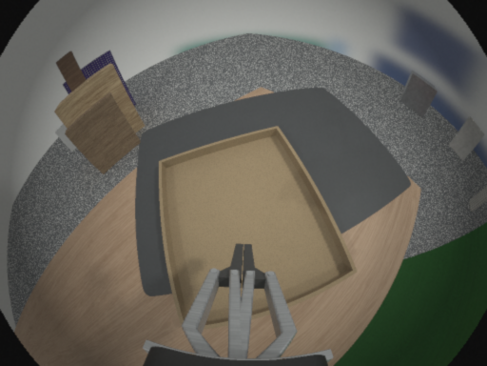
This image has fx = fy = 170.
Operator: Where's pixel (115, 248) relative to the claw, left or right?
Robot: Pretty sure it's left.
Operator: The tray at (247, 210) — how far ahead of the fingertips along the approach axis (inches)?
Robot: 4.3 in from the fingertips.
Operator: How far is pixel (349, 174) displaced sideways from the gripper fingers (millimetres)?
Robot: It comes to 199 mm right.
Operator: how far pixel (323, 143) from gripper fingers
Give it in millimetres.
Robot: Distance is 282 mm.
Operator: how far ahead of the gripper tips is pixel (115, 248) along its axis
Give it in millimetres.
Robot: About 65 mm.
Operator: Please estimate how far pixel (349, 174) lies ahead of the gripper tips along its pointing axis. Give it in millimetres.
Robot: 146 mm or so.
